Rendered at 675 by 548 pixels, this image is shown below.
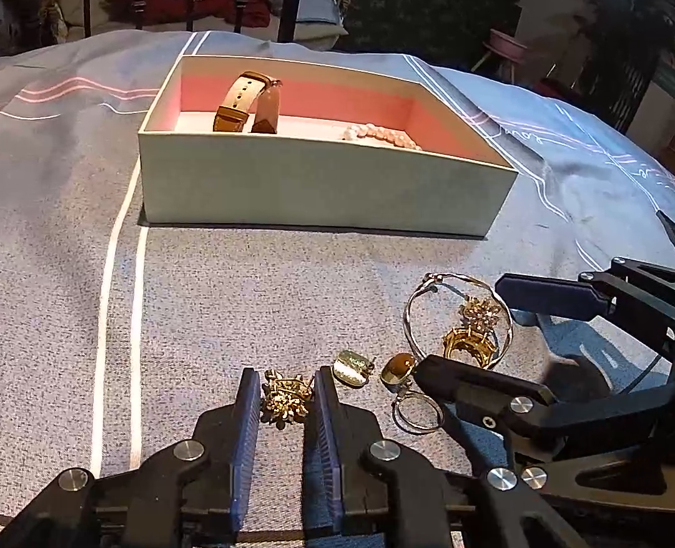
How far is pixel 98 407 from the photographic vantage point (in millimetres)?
100

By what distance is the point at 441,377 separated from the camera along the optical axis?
134mm

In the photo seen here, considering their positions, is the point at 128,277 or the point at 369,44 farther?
the point at 369,44

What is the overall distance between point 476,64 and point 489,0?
58.3 cm

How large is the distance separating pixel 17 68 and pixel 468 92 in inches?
21.78

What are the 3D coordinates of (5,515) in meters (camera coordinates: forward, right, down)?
(0.062, -0.093, 0.071)

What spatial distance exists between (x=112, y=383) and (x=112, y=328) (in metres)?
0.022

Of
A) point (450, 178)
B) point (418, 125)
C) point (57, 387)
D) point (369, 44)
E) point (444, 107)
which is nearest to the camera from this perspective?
point (57, 387)

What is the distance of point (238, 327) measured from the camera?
0.141 m

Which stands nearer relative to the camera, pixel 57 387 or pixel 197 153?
pixel 57 387

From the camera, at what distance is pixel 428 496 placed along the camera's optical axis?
65mm

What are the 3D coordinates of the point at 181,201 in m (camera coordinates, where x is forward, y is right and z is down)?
(0.166, -0.072, -0.034)

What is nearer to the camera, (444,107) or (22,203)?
(22,203)

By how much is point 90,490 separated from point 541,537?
9.0cm

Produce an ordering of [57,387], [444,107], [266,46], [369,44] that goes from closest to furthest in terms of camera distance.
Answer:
1. [57,387]
2. [444,107]
3. [266,46]
4. [369,44]

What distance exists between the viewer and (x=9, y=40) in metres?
1.132

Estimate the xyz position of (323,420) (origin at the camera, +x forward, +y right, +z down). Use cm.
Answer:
(9.4, -0.3, 3.8)

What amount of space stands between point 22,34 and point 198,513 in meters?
2.324

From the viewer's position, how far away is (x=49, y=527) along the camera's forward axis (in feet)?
0.147

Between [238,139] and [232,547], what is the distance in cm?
14.9

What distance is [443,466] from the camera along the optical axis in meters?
0.117

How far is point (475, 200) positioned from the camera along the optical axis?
206 mm

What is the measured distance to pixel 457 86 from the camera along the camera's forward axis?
45.7 cm
